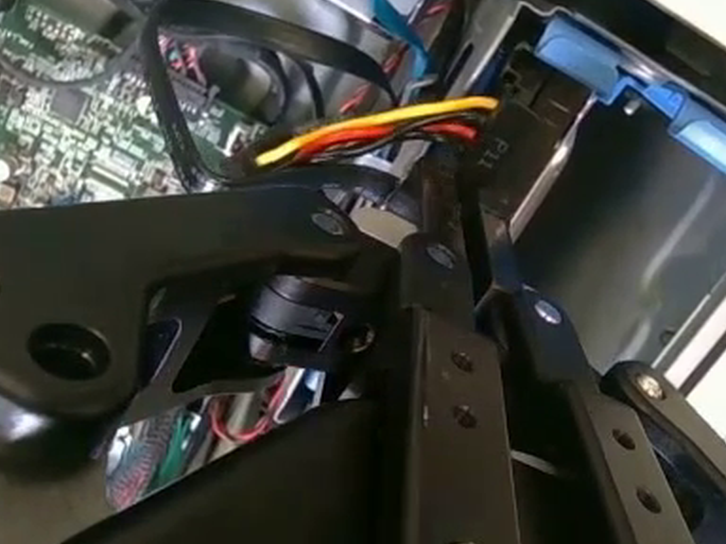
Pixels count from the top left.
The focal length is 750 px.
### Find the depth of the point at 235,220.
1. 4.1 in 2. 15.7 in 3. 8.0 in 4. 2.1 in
1

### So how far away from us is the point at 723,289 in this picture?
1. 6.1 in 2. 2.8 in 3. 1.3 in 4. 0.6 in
1

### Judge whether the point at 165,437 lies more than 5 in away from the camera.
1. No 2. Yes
2

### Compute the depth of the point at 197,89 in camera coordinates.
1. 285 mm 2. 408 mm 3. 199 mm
1

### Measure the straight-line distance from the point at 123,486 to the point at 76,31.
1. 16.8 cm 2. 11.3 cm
1

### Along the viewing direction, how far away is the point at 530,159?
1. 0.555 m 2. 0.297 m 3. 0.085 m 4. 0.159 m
4

